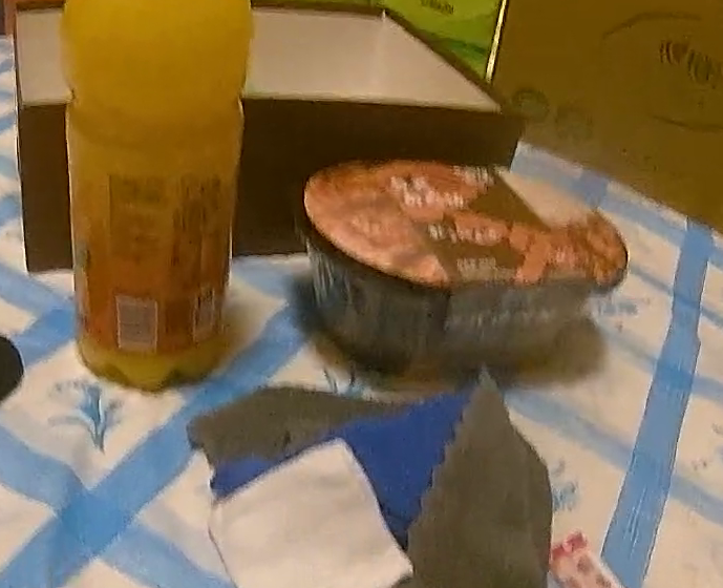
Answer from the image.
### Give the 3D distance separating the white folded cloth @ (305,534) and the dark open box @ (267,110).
25.8 centimetres

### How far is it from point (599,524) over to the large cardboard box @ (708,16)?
50.2 centimetres

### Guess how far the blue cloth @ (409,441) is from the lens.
36.9 centimetres

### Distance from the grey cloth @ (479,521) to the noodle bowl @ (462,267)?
13.3 centimetres

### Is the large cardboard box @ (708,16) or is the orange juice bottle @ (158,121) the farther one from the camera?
The large cardboard box

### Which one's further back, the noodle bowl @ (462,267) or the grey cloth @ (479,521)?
The noodle bowl

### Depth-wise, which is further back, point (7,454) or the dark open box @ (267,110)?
The dark open box @ (267,110)

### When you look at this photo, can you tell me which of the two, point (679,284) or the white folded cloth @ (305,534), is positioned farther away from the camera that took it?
Point (679,284)

